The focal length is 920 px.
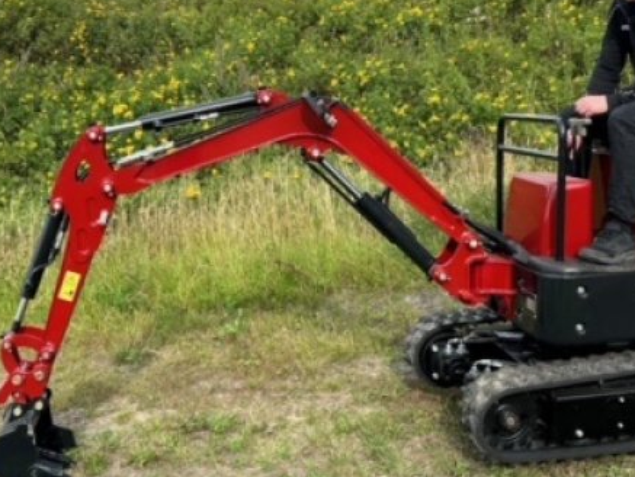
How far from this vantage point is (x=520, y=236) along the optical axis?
15.5ft

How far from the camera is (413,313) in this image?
21.8 ft

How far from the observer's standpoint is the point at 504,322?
16.8ft

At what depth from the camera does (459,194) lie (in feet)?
28.8

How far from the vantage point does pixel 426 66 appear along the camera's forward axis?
12065 millimetres

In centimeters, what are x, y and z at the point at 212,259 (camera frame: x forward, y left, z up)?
(737, 84, -17)

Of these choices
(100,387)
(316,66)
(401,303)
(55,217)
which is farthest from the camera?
(316,66)

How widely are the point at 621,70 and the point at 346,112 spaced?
5.15 ft

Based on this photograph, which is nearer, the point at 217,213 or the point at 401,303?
the point at 401,303

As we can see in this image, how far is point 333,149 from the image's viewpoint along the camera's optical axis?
4.31m

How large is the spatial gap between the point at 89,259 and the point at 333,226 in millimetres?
3996

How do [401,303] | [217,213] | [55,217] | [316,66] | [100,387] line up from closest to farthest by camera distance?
[55,217]
[100,387]
[401,303]
[217,213]
[316,66]

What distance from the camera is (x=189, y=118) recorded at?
4.07 meters

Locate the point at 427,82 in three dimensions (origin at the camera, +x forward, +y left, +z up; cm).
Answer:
(1166, -139, 197)

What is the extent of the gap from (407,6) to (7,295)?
8966 millimetres

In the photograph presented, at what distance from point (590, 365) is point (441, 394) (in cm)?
108

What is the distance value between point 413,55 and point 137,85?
3819 mm

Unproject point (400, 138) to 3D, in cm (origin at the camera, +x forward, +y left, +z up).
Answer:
(1086, -97, 117)

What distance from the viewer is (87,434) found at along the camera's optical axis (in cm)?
478

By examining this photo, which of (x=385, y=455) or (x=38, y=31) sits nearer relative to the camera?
(x=385, y=455)

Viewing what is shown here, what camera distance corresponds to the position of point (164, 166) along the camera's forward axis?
4154 mm

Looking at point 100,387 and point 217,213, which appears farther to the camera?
point 217,213

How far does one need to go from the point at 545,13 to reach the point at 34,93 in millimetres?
7524
